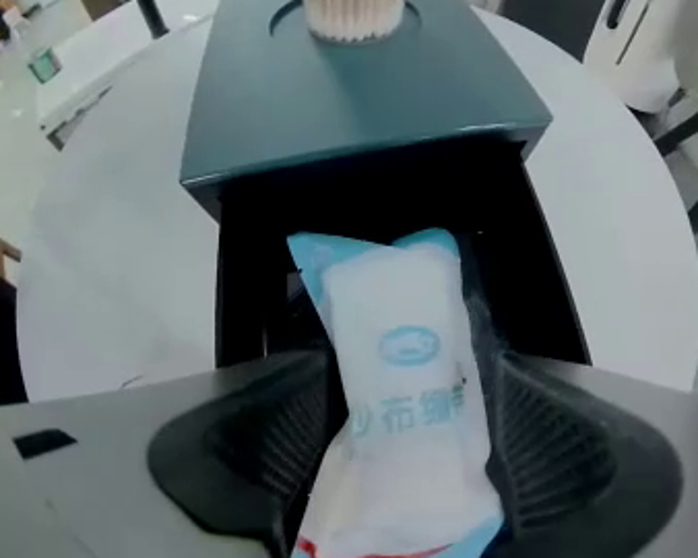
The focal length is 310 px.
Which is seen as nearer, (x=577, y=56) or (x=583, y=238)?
(x=583, y=238)

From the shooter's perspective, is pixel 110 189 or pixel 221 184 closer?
pixel 221 184

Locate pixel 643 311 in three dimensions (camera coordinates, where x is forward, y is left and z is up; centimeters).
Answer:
(15.0, -18.1, -3.1)

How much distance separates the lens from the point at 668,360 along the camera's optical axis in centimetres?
14.0

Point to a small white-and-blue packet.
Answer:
(399, 391)

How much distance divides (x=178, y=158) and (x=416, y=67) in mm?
179

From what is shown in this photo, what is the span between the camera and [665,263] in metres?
0.155

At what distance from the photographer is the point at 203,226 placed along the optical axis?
19.0cm

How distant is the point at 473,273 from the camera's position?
178 mm

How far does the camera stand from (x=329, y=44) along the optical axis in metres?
0.127

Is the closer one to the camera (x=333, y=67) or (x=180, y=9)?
(x=333, y=67)

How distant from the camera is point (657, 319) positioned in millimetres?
148

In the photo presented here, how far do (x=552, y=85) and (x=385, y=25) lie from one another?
0.599 feet

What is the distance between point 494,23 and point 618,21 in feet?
2.682

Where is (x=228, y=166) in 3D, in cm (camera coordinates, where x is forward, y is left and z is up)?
(11.3, 4.7, 4.1)

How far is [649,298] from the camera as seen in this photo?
0.152 metres

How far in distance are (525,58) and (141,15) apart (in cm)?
96.8

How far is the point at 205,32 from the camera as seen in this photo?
0.835 feet
